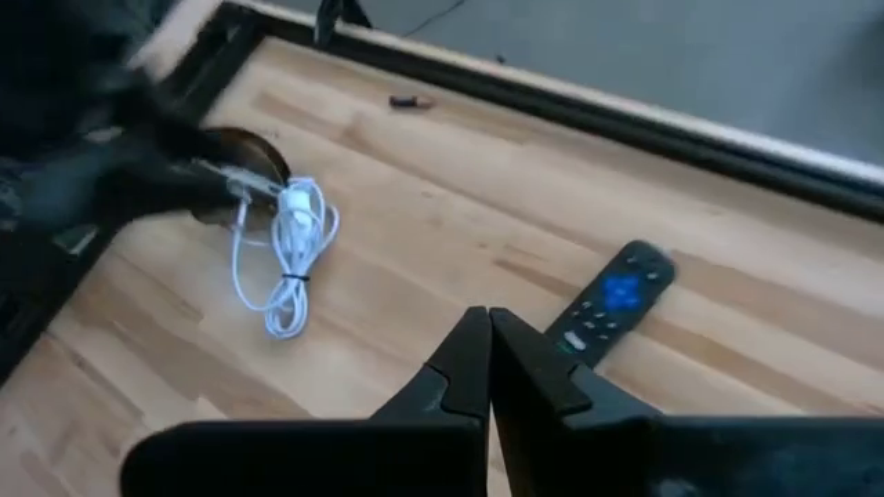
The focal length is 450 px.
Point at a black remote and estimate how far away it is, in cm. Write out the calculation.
Position in the image: (609, 308)
Edge pixels: (592, 282), (637, 323)
Size in pixels = sqrt((637 - 592)^2 + (323 - 282)^2) = 61 px
Physical size: about 4.1 cm
Distance from the camera = focal length * physical size / size in pixels = 450 * 4.1 / 61 = 30.2 cm
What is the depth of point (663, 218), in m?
0.350
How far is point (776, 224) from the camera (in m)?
0.327
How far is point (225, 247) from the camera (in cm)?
45.0
